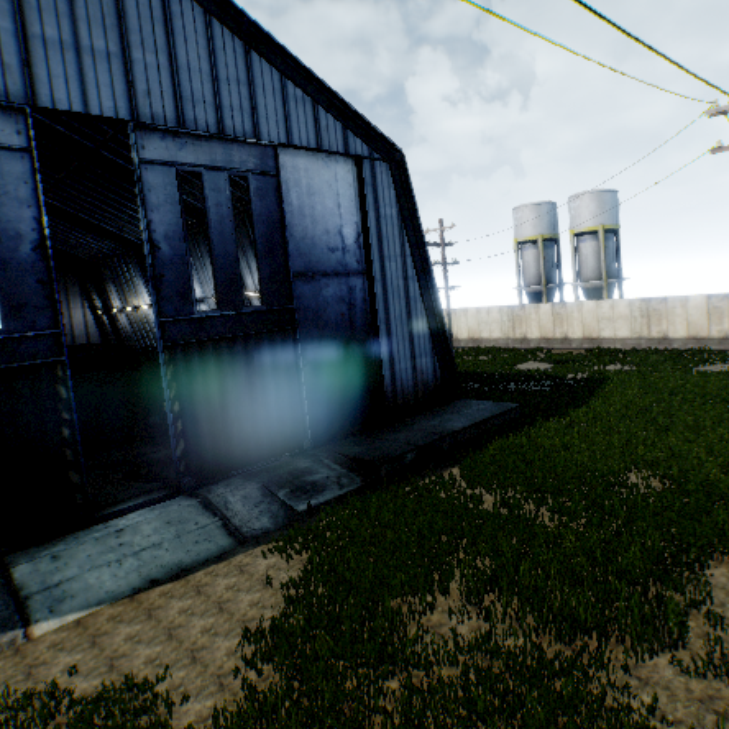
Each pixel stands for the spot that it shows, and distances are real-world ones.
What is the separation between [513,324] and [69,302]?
147 feet

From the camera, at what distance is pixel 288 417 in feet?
59.9

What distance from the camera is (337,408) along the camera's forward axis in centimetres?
1985

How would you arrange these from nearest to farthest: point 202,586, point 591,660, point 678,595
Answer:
point 591,660
point 678,595
point 202,586

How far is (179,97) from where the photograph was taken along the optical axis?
15528 millimetres

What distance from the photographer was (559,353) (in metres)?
37.6

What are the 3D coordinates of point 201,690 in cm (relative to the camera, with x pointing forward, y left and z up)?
(880, 253, -509)

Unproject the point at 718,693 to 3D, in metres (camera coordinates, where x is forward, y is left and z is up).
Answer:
(7.21, -4.91, -4.54)

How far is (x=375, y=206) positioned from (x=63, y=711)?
17470mm

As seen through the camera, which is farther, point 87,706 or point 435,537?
point 435,537

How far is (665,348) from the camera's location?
1342 inches

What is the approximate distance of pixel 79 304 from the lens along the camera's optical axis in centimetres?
5687

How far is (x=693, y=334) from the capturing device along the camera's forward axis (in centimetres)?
3334

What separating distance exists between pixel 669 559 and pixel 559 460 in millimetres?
5489

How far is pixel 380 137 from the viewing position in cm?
2054

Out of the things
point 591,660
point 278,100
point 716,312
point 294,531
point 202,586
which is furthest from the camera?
point 716,312

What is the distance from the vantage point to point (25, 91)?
43.0 feet

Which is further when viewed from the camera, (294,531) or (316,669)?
(294,531)

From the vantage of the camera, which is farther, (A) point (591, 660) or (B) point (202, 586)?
(B) point (202, 586)

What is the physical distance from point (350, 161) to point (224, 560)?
14422 mm

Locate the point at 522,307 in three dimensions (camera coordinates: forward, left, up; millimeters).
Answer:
(42645, -13251, 4806)

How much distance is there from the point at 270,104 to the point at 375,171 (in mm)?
4924

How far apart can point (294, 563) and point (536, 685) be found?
20.3 feet
